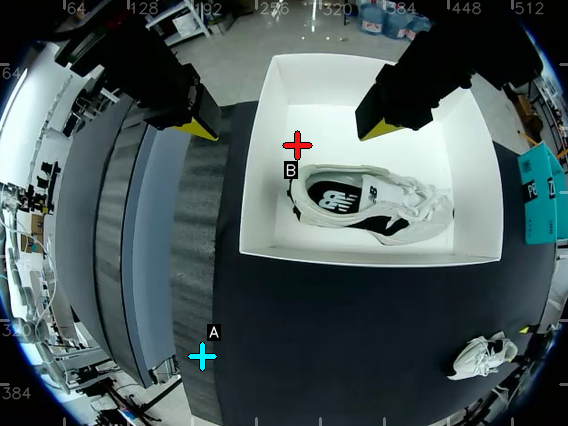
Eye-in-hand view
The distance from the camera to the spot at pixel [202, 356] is 34 cm.
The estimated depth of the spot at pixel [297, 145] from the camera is 35 cm.
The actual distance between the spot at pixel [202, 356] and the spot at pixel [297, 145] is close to 53 cm.
